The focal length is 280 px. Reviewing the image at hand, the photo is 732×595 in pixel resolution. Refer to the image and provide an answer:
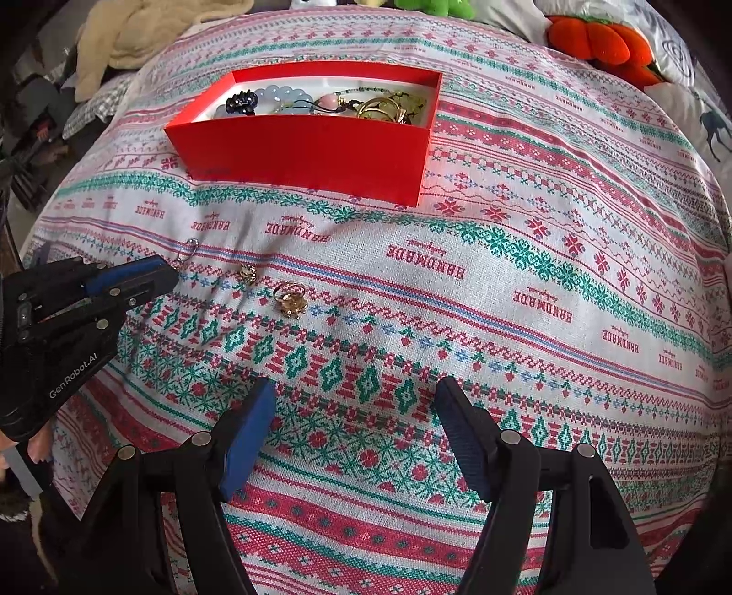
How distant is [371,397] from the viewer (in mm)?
117

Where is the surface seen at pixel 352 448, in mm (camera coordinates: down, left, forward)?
(56, 2, 103)

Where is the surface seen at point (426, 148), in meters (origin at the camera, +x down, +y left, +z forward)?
(-0.078, -0.034, 0.119)

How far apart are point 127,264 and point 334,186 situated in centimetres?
14.7

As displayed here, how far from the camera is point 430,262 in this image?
0.138 m

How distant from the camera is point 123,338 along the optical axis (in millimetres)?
132

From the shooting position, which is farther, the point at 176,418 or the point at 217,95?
the point at 217,95

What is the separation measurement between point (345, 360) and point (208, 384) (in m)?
0.069

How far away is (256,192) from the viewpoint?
164 millimetres

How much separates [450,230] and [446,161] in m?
0.077

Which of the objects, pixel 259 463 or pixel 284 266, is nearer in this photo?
pixel 259 463

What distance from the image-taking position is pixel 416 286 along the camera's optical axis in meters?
0.137

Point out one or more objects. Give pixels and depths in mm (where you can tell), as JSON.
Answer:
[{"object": "blanket", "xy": [503, 283], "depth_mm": 135}, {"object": "beige throw", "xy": [137, 36]}]

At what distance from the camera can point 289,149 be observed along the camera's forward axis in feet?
0.466

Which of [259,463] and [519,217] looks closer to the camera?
[259,463]

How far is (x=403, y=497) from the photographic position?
0.094 meters

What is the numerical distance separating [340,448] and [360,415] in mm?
17

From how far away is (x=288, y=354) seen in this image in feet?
0.432
